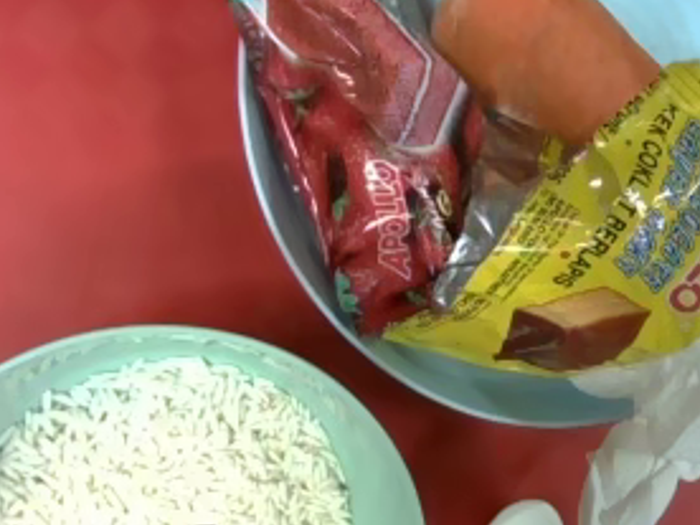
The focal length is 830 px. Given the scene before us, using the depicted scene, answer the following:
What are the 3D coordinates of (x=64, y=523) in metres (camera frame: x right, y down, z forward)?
(-0.069, 0.065, 0.217)

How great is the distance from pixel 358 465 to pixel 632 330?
84mm

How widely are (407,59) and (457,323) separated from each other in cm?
6.1

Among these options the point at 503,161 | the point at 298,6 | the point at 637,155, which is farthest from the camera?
the point at 503,161

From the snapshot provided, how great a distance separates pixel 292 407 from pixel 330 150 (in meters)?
0.070

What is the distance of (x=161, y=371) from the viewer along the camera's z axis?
224mm

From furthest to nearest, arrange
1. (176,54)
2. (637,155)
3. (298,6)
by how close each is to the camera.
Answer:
(176,54), (298,6), (637,155)

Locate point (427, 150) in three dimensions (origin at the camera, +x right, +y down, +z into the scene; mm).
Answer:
(19, -26, 197)

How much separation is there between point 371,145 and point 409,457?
9.3 cm

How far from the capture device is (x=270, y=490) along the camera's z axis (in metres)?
0.225

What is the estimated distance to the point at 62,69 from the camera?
0.726ft

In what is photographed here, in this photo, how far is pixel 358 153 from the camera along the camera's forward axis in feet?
0.723

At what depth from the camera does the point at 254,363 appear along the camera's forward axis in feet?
0.724

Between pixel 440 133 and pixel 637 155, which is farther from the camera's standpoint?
pixel 440 133

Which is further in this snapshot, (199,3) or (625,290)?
(199,3)

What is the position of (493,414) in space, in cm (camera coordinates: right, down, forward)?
(4.0, 4.2, 22.4)

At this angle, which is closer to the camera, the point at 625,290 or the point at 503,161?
the point at 625,290

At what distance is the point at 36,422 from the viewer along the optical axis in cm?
21.9

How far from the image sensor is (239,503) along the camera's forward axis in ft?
0.734

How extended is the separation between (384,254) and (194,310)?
5.4 centimetres

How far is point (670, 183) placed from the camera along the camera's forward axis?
0.161m

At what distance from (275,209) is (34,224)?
61 millimetres

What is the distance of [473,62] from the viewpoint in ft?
0.659
